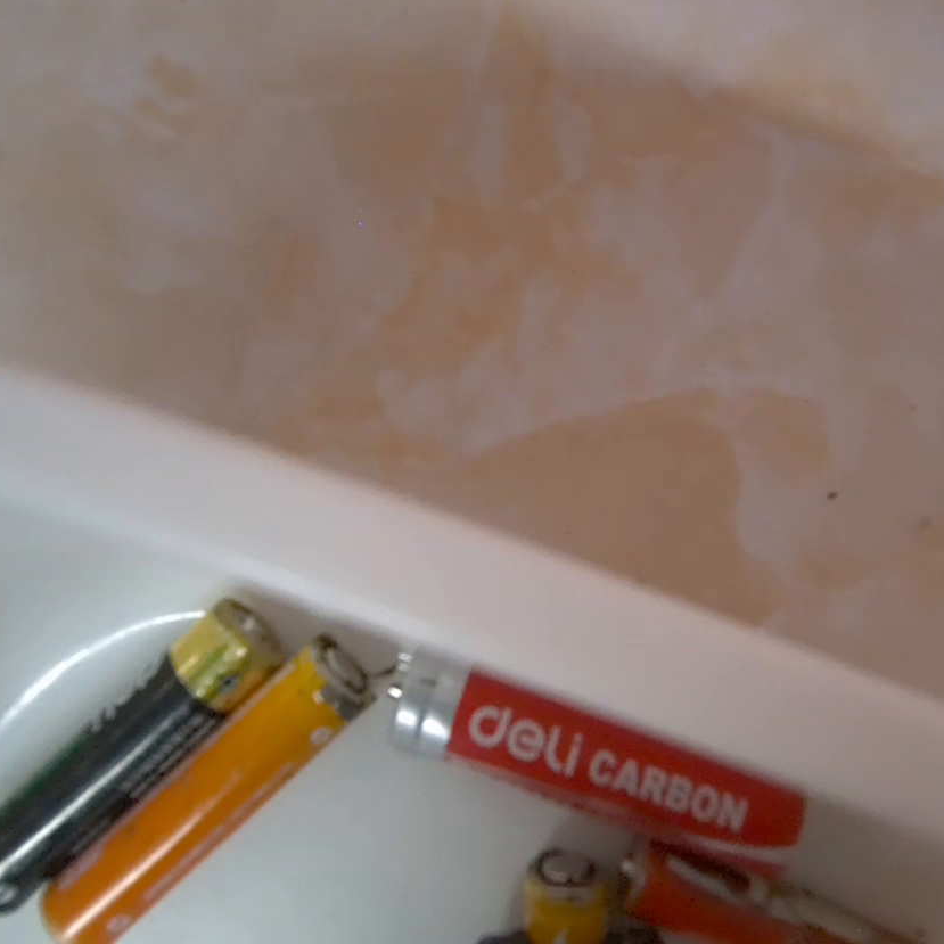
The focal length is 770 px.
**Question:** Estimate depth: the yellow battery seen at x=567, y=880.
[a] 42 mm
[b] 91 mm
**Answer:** [b]

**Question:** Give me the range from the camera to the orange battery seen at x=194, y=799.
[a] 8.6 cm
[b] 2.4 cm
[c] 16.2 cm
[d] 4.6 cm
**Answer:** [a]

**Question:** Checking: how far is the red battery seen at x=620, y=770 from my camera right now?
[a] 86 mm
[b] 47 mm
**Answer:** [a]

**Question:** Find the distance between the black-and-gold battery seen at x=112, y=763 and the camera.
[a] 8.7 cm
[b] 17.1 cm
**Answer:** [a]

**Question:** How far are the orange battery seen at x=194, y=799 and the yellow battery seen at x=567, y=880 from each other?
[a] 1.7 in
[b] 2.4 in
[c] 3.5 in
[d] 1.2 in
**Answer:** [a]

